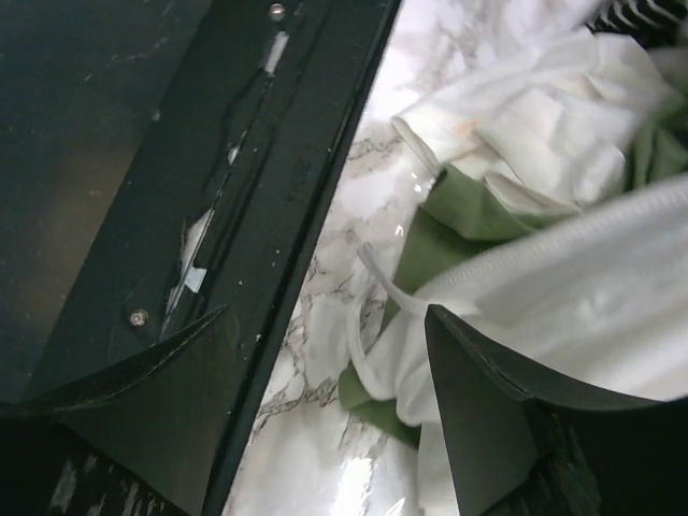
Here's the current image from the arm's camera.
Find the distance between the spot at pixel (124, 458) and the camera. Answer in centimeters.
The camera is 7.2 centimeters from the spot at pixel (124, 458).

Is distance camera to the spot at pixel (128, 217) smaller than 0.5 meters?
Yes

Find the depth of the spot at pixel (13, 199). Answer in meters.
Around 0.269 meters.

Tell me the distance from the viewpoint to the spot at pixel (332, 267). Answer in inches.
The spot at pixel (332, 267) sits about 11.1 inches away.

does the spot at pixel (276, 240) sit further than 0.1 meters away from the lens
Yes

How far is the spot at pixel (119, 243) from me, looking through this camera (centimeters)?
It's roughly 26.9 centimeters from the lens.

